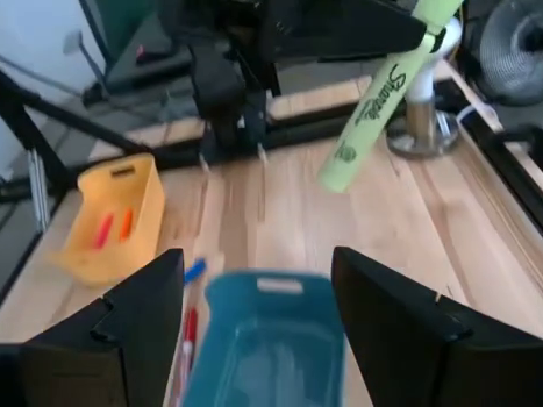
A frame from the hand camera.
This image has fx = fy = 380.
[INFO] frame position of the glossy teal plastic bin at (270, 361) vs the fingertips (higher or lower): lower
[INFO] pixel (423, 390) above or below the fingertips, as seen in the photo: below
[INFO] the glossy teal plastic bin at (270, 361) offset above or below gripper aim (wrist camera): down: 0.241 m
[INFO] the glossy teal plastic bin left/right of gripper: right
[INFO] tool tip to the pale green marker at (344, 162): 0.120 m
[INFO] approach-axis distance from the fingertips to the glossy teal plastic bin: 0.211 m
